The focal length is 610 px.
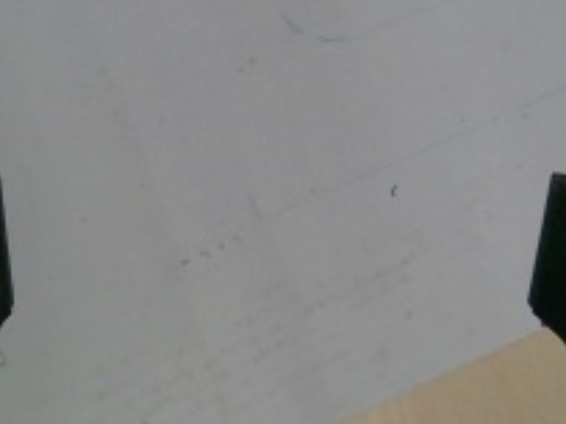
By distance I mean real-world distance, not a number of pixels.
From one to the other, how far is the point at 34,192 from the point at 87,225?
3.2cm

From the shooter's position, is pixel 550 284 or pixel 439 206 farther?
pixel 439 206

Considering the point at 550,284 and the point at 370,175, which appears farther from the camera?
the point at 370,175

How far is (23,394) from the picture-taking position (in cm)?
30.8

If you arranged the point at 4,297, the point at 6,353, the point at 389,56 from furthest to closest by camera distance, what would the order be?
1. the point at 389,56
2. the point at 6,353
3. the point at 4,297

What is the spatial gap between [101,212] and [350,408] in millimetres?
180

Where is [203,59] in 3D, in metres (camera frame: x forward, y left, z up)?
(0.312, 0.042, 0.081)

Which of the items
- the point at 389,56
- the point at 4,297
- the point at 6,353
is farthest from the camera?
the point at 389,56

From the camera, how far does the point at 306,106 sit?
1.081 feet

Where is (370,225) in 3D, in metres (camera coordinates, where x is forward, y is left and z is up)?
(0.347, -0.048, -0.007)

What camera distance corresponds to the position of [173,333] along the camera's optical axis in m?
0.325

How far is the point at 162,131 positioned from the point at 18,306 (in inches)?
4.61

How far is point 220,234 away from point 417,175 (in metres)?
0.117

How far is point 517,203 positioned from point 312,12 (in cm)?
16.4

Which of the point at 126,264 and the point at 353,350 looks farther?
the point at 353,350

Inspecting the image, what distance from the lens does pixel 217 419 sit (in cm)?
33.7

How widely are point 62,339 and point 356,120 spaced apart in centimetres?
19.7

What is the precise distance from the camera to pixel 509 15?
35.5 cm

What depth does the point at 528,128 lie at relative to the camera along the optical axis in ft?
1.203

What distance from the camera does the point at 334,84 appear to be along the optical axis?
332mm

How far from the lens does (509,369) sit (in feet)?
1.263

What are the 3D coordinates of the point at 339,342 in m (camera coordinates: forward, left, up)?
(0.351, -0.031, -0.072)

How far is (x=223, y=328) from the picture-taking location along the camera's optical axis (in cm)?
33.2
